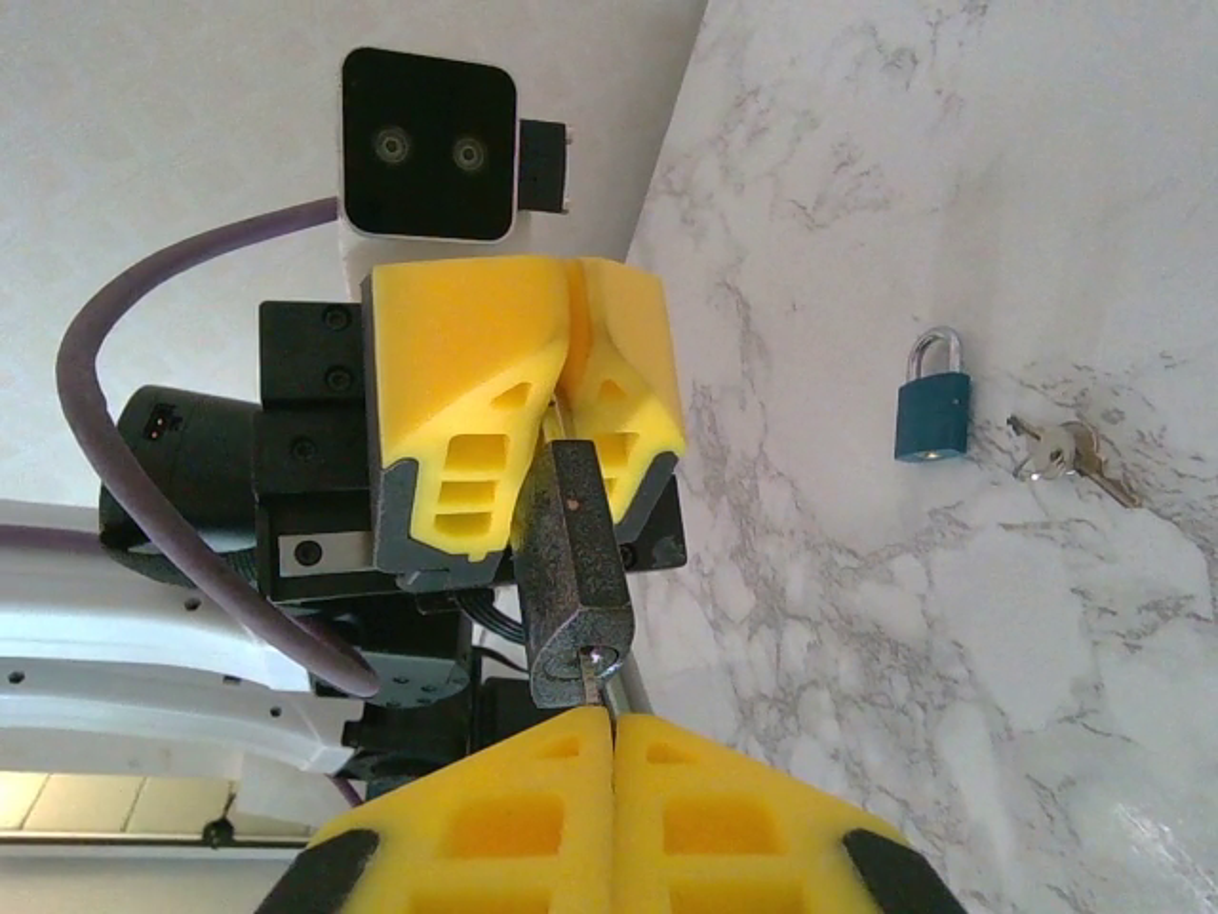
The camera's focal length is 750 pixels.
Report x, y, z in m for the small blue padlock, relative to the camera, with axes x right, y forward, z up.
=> (0.099, 0.228, 0.018)
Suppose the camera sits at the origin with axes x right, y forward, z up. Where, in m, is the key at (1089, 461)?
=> (0.121, 0.186, 0.000)
